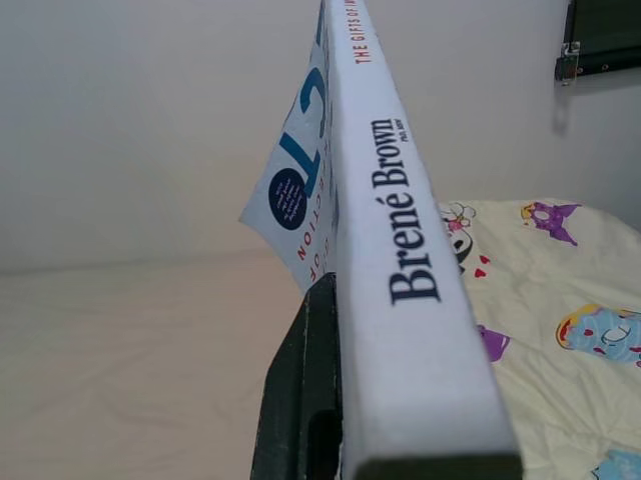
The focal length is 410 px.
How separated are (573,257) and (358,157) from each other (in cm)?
79.3

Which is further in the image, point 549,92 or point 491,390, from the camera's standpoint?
point 549,92

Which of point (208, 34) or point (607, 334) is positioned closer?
point (607, 334)

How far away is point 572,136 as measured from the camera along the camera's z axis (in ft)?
2.939

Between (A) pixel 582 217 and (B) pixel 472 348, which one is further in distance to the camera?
(A) pixel 582 217

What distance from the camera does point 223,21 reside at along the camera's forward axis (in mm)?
814

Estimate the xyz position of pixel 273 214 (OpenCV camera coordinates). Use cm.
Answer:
(-2.4, -1.0, 20.9)

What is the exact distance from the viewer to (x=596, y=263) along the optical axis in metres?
0.703

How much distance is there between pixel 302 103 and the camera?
18.2cm

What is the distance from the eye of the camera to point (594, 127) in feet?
2.915

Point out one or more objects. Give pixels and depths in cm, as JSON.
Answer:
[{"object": "white book", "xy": [401, 250], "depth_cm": 7.0}]

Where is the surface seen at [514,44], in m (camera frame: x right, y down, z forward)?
(0.403, -0.396, 0.841)

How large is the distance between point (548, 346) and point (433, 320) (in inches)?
23.11

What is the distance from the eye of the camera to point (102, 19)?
816 mm

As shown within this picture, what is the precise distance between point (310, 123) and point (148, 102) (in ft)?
2.690

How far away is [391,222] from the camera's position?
0.236 ft

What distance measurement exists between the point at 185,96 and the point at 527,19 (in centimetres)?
72.9

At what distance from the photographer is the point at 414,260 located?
0.069 m
